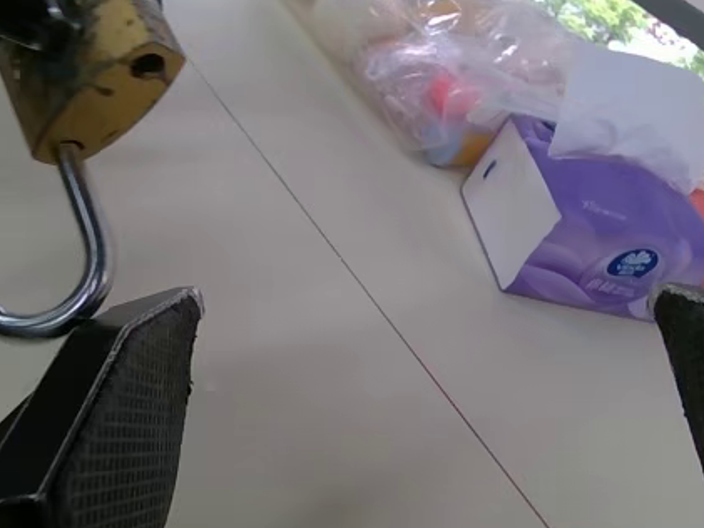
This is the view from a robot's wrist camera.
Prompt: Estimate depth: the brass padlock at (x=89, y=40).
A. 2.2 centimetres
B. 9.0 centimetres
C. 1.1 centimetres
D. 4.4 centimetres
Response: B.

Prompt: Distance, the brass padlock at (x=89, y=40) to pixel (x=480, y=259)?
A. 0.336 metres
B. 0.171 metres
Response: A.

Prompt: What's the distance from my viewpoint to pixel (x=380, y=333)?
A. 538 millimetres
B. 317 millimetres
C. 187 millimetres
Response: B.

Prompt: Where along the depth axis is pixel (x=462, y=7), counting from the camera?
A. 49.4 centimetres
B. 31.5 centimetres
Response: A.

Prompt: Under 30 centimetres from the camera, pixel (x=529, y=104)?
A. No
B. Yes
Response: A.

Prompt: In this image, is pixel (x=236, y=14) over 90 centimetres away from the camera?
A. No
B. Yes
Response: A.

